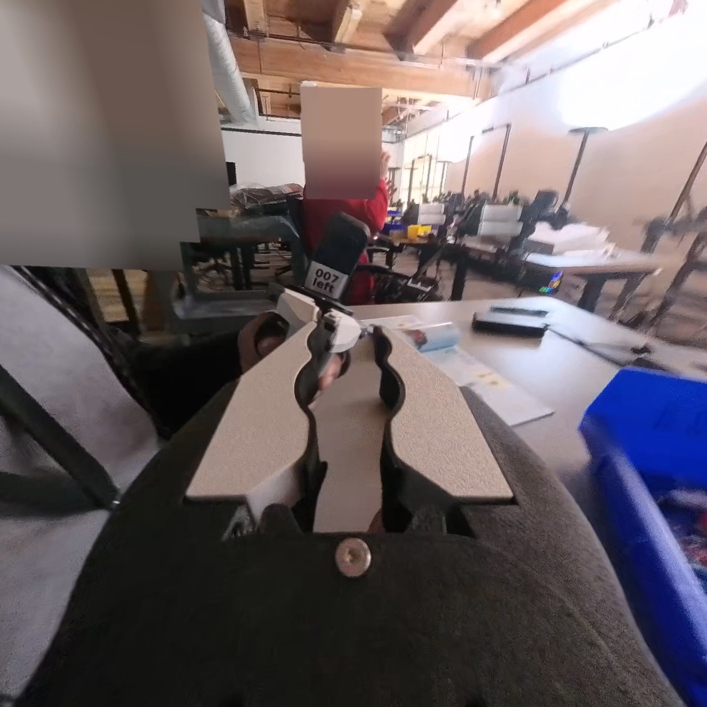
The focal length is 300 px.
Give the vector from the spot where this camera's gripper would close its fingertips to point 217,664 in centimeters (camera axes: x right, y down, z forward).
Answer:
(-1.7, 5.6, -11.3)

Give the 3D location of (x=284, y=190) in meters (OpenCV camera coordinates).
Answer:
(-0.387, -0.920, 1.671)

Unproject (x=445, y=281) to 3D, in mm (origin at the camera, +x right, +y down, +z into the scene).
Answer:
(1321, -1030, 4265)

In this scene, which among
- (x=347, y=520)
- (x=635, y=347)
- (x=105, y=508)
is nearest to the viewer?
(x=105, y=508)

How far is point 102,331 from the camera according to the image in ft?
0.897

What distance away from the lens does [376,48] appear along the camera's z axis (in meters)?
4.353

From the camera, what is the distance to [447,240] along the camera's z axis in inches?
72.83

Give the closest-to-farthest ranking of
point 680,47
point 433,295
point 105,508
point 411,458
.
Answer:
point 411,458 < point 105,508 < point 433,295 < point 680,47

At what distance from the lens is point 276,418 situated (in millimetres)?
82

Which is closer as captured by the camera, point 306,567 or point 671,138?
point 306,567

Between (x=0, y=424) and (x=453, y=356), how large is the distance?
49.5 cm

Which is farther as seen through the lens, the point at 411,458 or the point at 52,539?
the point at 52,539

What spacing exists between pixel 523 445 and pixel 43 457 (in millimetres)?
251

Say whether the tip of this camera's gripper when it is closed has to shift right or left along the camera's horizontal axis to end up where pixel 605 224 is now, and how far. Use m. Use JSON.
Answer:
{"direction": "right", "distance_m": 3.141}

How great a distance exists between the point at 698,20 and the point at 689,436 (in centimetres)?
501.4

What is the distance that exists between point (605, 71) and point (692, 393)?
17.904ft

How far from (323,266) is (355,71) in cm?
644.2

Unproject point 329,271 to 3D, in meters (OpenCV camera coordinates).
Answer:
(-0.025, -0.085, 0.305)

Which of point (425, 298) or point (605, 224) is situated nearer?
point (425, 298)

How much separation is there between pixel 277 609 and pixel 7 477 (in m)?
0.200

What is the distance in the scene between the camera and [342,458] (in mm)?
302

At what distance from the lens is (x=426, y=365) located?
0.344 feet

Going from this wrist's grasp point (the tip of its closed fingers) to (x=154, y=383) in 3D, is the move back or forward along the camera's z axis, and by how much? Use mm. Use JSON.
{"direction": "forward", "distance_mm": 178}

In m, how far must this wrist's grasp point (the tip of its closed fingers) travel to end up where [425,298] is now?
1.288

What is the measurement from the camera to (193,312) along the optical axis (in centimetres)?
217.7

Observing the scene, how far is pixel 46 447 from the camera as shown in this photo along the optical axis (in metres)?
0.171

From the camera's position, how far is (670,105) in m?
3.026
